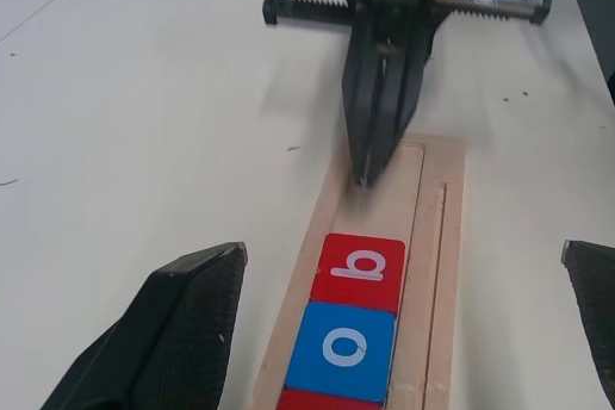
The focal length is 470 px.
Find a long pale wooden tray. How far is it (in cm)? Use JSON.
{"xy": [412, 206], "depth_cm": 20.6}
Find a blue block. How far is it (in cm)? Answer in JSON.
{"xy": [345, 342], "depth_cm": 15.3}
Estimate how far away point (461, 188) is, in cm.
21.3
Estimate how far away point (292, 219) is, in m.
0.21
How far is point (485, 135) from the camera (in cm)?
24.0
